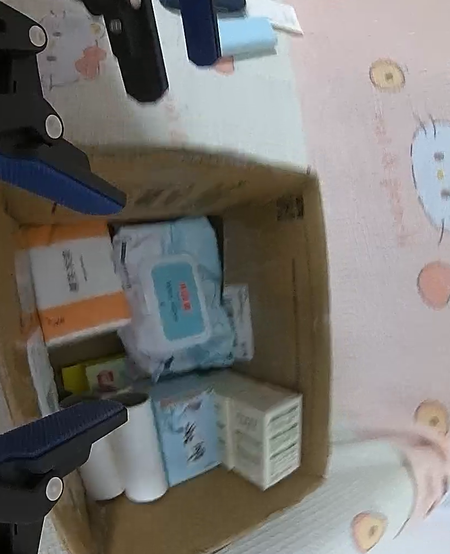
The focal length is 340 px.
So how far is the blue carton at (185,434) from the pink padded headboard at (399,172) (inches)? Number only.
19.0
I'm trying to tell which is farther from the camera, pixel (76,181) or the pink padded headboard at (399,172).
pink padded headboard at (399,172)
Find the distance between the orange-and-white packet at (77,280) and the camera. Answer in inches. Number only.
10.7
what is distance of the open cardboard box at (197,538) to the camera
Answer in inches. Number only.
8.9
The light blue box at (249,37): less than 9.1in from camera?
No.
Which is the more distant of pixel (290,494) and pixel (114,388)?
pixel (114,388)
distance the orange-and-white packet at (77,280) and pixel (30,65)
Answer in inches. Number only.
9.0
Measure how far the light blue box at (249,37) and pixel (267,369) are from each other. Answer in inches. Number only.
19.8
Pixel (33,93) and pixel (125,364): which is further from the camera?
pixel (125,364)
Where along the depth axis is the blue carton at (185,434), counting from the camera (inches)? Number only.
11.3
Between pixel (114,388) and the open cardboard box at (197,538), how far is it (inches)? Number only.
6.6
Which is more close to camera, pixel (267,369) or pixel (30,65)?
pixel (30,65)
